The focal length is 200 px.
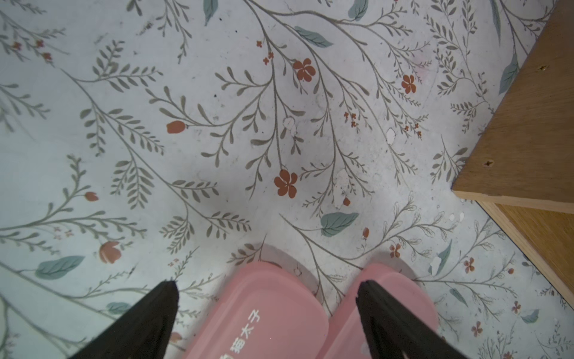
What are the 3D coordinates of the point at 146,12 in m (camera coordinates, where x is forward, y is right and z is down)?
(0.116, -0.073, -0.090)

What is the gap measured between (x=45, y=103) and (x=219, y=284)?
13.8cm

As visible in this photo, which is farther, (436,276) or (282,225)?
(436,276)

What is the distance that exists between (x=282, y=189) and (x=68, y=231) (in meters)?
0.126

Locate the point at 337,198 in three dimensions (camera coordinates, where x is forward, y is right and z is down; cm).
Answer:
(15.0, 4.8, 1.4)

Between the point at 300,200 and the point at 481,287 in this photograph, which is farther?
the point at 481,287

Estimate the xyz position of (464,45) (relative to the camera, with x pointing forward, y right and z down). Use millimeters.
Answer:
(168, 160, -104)

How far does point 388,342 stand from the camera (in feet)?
0.259

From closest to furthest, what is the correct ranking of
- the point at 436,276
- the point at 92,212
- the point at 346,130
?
the point at 92,212
the point at 346,130
the point at 436,276

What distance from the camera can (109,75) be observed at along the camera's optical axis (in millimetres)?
113

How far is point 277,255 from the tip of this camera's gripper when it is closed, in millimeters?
46

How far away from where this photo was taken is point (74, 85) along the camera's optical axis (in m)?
0.110

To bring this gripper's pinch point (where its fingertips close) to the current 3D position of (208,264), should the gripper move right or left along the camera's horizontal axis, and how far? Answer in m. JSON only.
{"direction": "left", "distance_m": 0.042}

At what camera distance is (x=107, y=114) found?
0.114m

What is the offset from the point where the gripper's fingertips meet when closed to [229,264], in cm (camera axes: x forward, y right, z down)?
(3.9, -3.0, 0.4)

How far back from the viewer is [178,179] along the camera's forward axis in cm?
12.4

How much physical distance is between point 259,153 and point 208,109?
4.1 centimetres

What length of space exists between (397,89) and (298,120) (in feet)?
0.280

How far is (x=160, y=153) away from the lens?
121 millimetres

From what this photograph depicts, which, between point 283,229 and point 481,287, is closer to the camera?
point 283,229

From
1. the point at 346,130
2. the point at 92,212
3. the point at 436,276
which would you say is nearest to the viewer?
the point at 92,212

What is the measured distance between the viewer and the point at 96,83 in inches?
4.42

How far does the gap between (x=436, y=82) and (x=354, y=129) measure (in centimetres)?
8.4

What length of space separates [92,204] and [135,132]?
45 millimetres

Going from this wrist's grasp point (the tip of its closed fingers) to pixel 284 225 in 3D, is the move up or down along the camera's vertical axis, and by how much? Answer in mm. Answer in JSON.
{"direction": "up", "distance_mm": 19}

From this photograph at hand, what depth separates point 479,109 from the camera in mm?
175

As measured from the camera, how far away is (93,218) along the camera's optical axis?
4.54 inches
